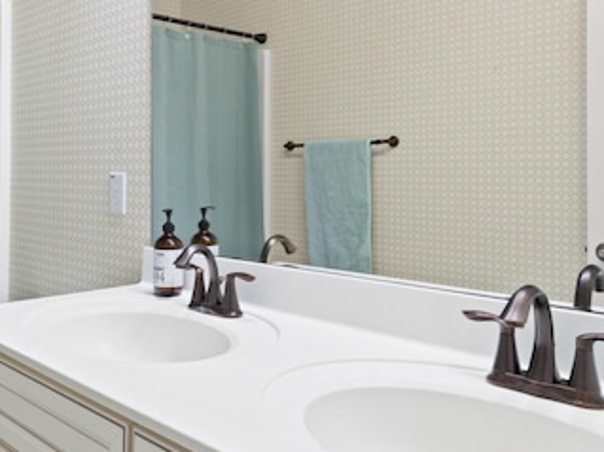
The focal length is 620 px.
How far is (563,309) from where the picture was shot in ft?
3.34

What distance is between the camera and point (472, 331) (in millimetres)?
1082

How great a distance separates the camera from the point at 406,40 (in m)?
1.14

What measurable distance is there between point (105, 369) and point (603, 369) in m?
0.70

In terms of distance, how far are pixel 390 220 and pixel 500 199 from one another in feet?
0.66

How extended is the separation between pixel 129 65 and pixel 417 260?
0.88 m

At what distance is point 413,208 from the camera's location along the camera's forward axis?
3.83ft

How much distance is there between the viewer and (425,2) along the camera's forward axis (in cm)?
112

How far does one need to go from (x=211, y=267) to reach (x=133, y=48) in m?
0.63

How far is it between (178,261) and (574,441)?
0.78m

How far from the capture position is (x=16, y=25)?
1.93 m

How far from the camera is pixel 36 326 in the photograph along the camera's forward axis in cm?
116

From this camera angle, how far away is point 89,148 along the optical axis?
1657 millimetres

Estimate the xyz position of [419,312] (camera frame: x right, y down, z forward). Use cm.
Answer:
(19, 15, 113)

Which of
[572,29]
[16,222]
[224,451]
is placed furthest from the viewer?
[16,222]

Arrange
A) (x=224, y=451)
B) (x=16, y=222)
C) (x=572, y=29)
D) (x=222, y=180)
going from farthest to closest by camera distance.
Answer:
1. (x=16, y=222)
2. (x=222, y=180)
3. (x=572, y=29)
4. (x=224, y=451)

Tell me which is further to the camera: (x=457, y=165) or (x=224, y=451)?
(x=457, y=165)

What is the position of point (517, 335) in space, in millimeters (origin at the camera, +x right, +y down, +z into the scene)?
(315, 162, 1034)

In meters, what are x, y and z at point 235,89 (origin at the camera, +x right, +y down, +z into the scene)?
(-0.15, -0.31, 1.39)

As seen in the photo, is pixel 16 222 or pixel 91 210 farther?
pixel 16 222

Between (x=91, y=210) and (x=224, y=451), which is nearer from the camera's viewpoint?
(x=224, y=451)

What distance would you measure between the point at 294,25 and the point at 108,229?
2.47 feet

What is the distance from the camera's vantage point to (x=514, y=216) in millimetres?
1064
